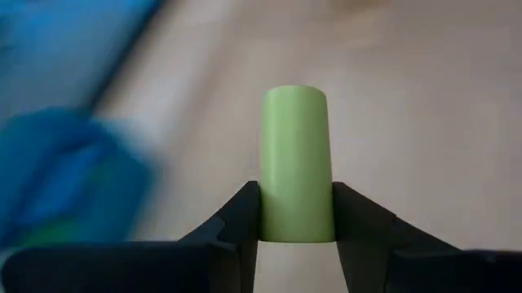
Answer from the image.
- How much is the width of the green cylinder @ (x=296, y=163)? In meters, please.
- about 0.027 meters
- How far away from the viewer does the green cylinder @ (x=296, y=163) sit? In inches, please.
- about 3.9 inches
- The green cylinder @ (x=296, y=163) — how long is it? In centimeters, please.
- about 6.0 centimeters
